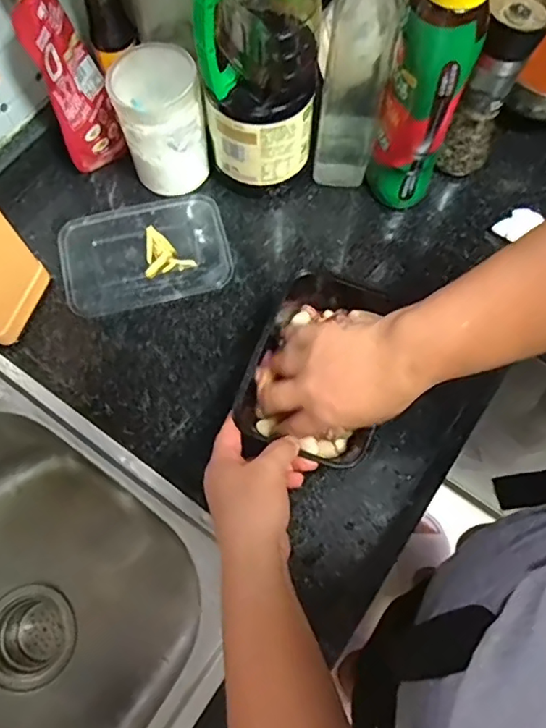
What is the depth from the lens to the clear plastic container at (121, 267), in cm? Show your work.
Edge pixels: (61, 273), (226, 236)
True size across the line of sight ≈ 17.7 cm
Size in pixels = √((226 - 61)² + (273 - 236)²) = 169 px
Focal length ≈ 550 px
Distance from the camera = focal length · true size / size in pixels = 550 · 17.7 / 169 = 57.6 cm
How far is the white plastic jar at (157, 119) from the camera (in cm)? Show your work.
Edge pixels: (140, 45), (189, 193)
True size across the line of sight ≈ 15.9 cm
Size in pixels = √((189 - 140)² + (193 - 45)²) = 156 px
Distance from the camera = focal length · true size / size in pixels = 550 · 15.9 / 156 = 56.1 cm
